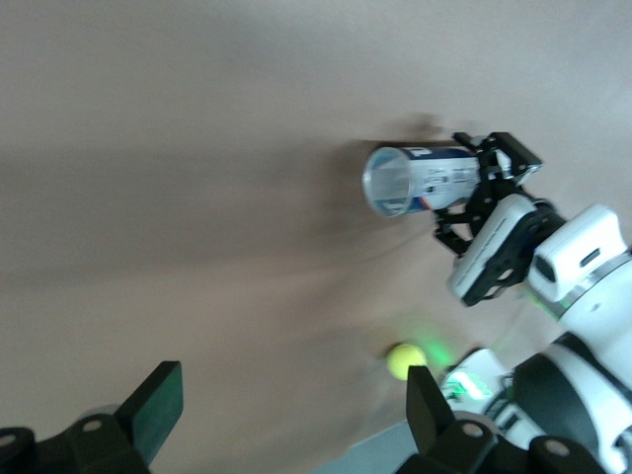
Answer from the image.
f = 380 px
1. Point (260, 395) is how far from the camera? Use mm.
581
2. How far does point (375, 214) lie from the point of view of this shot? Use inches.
19.5
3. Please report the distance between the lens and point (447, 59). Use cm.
41.8
